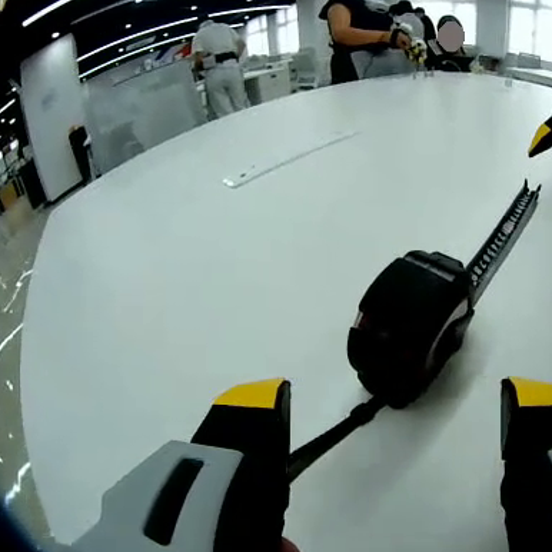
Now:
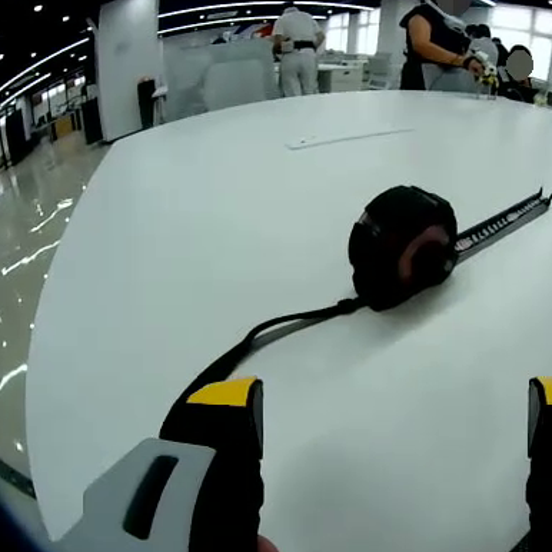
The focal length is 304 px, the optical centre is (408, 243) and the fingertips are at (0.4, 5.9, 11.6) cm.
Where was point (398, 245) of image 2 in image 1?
[419, 343]
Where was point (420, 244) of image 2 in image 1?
[443, 331]
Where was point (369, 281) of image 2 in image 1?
[384, 381]
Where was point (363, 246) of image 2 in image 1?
[369, 349]
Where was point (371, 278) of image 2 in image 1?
[386, 378]
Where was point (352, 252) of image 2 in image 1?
[354, 357]
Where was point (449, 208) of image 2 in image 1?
[462, 271]
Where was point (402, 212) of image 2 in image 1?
[412, 300]
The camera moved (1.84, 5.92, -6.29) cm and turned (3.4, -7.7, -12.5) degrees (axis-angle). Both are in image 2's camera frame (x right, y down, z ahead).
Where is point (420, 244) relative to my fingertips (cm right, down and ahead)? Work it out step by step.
Same point in image 1: (443, 331)
Lens distortion: small
With the camera's turn undone = (443, 331) rotated by (-3.4, 7.7, 12.5) degrees = (463, 363)
Shift in y = 363 - 244 = 119 px
Pixels from centre = 363 - 243 = 120 px
Depth = (focal length * move down - pixels from centre * move ahead) / shift = (304 * 5.92 - 120 * (-6.29)) / 119 = (1799.68 - (-754.8)) / 119 = 2554.48 / 119 = 21.5 cm
Right of the camera = (x - centre x) * depth / focal length = (420 - 408) * 21.5 / 304 = 0.8 cm
Down from the camera = (y - centre y) * depth / focal length = (244 - 243) * 21.5 / 304 = 0.1 cm
Offset = (right, down, depth) - fingertips = (0.8, 0.1, 21.5) - (0.4, 5.9, 11.6) = (0.4, -5.8, 9.9) cm
Would the fingertips close on that exact spot? no
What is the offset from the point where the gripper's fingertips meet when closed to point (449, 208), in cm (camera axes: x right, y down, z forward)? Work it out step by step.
Same point in image 1: (462, 271)
Lens distortion: small
With the camera's turn undone = (462, 271) rotated by (-3.4, 7.7, 12.5) degrees = (496, 306)
Shift in y = 306 - 208 = 98 px
Pixels from centre = 306 - 243 = 63 px
Depth = (focal length * move down - pixels from centre * move ahead) / shift = (304 * 5.92 - 63 * (-6.29)) / 98 = (1799.68 - (-396.27)) / 98 = 2195.95 / 98 = 22.4 cm
Right of the camera = (x - centre x) * depth / focal length = (449 - 408) * 22.4 / 304 = 3.0 cm
Down from the camera = (y - centre y) * depth / focal length = (208 - 243) * 22.4 / 304 = -2.6 cm
Offset = (right, down, depth) - fingertips = (3.0, -2.6, 22.4) - (0.4, 5.9, 11.6) = (2.6, -8.5, 10.8) cm
Would the fingertips close on that exact spot? no
